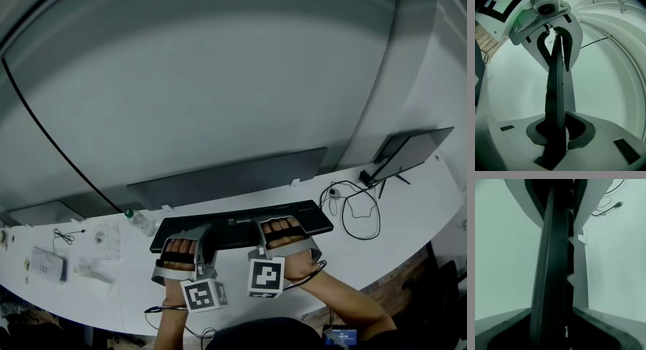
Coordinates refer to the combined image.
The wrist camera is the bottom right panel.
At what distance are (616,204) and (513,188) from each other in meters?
0.542

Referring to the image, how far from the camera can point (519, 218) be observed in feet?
2.288

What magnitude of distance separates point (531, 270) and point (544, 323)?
584 mm

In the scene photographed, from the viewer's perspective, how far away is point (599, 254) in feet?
1.755

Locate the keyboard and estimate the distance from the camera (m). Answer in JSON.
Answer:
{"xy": [554, 270], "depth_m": 0.069}

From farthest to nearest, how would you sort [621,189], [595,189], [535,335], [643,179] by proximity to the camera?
[621,189] > [643,179] > [595,189] > [535,335]

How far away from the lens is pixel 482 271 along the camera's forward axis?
515 mm

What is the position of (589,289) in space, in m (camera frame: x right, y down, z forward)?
(0.126, 0.106, 0.525)

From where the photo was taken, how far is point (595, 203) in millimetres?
113

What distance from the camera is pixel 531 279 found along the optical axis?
2.060 feet

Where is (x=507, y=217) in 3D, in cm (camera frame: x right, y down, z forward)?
(-31.5, -27.9, 65.6)

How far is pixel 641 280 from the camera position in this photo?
36.9 cm

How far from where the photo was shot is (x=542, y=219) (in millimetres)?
132

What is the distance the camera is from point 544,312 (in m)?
0.076

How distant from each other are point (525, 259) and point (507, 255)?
0.097 meters

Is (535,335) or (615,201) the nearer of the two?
(535,335)

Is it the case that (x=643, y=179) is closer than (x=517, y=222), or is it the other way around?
(x=643, y=179)
